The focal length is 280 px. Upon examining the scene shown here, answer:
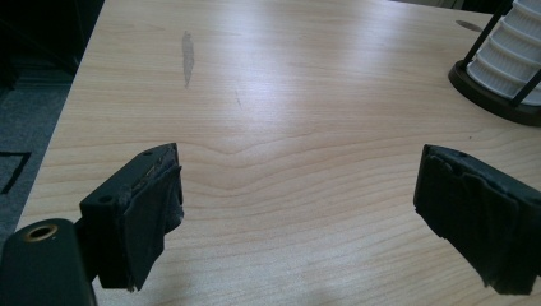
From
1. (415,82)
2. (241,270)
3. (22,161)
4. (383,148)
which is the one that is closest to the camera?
(241,270)

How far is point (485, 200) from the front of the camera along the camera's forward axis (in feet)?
0.230

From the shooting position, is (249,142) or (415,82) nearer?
(249,142)

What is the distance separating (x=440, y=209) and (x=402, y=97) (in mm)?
187

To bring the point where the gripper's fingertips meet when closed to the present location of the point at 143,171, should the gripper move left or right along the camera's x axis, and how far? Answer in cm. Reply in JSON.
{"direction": "left", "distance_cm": 4.4}

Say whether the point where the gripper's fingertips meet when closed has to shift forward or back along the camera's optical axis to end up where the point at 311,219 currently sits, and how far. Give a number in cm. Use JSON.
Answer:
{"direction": "forward", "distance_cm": 2.7}

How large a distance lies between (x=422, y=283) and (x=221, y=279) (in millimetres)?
92

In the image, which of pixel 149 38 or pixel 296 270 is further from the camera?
pixel 149 38

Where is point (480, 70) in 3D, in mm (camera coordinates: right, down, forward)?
(207, -82, 271)

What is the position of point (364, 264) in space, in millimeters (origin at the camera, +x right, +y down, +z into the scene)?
(44, 52, 128)

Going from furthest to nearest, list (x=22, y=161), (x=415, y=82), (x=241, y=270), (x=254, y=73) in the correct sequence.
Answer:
(x=22, y=161), (x=415, y=82), (x=254, y=73), (x=241, y=270)

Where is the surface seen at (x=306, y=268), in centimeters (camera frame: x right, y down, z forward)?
(1.6, 5.1, 12.2)

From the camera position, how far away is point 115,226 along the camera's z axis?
0.203 ft

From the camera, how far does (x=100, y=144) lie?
14.8 centimetres

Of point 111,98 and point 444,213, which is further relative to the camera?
point 111,98

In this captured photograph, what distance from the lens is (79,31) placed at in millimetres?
980

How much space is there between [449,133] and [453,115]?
34mm

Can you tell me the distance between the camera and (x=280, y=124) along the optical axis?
0.619ft

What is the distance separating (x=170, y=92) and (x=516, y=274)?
192 mm

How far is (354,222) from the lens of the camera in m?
0.144

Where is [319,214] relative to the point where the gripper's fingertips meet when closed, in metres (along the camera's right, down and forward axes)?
(0.016, 0.024, 0.030)

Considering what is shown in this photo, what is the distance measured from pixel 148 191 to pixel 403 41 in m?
0.382

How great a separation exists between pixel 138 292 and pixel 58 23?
1.208 metres

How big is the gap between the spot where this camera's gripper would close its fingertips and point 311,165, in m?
0.056

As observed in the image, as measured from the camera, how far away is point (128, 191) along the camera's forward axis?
66mm

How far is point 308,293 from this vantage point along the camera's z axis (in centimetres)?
11.5

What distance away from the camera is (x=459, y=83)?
0.278m
